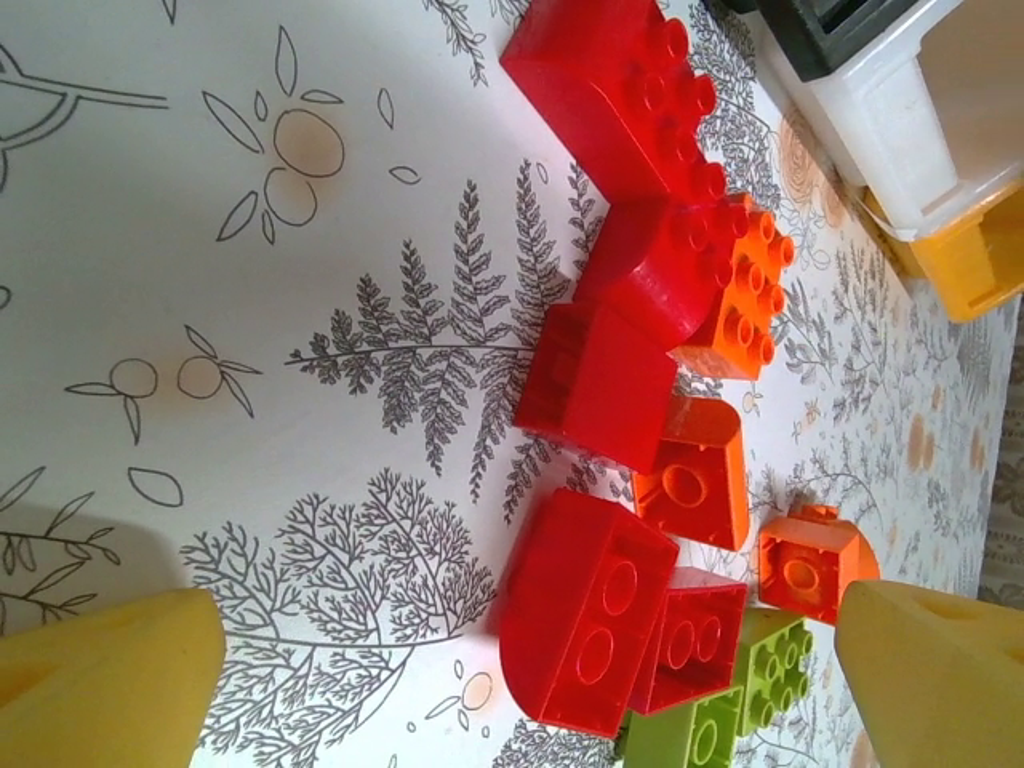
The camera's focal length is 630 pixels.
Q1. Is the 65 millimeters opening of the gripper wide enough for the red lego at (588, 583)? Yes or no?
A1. Yes

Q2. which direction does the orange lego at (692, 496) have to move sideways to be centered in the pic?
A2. Left

